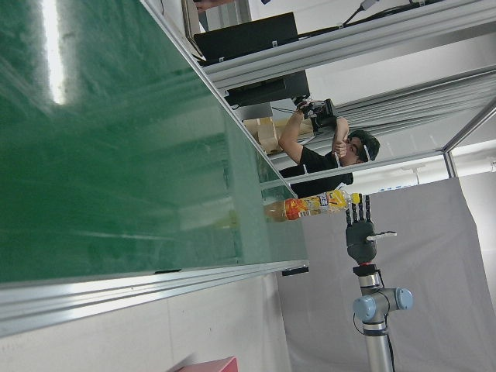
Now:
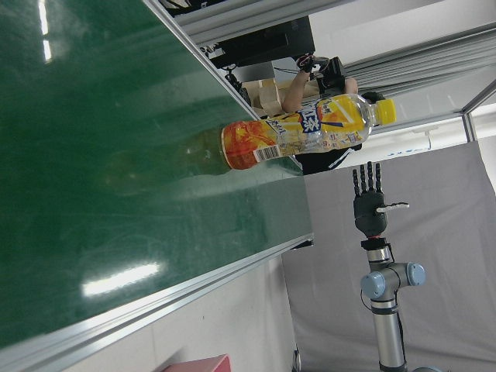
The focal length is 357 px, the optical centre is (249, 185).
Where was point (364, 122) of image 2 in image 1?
moved
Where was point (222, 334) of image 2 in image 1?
[226, 348]
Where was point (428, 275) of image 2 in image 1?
[417, 302]
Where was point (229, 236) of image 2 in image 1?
[245, 243]
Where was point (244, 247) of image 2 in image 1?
[255, 255]
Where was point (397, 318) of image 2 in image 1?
[387, 341]
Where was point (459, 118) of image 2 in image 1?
[441, 156]
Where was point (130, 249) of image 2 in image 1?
[192, 234]
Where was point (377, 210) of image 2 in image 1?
[367, 238]
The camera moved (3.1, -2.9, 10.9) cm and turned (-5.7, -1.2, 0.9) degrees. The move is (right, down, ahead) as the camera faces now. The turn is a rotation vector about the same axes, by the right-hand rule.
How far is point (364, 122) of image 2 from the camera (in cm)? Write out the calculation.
In image 1: it moved, so can't triangulate
Depth ≈ 46.8 cm
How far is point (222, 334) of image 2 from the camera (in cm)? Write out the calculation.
In image 1: (226, 348)
Lens distortion: small
Without the rotation = (226, 348) rotated by (5.7, 1.2, -0.9) degrees = (236, 307)
Shift in y = 307 - 334 = -27 px
Pixels from centre = 307 - 185 = 122 px
Depth = (focal length × move down - pixels from centre × move ahead) / shift = (357 × (-2.9) - 122 × 10.9) / (-27) = (-1035.3 - 1329.8) / (-27) = -2365.1 / (-27) = 87.6 cm
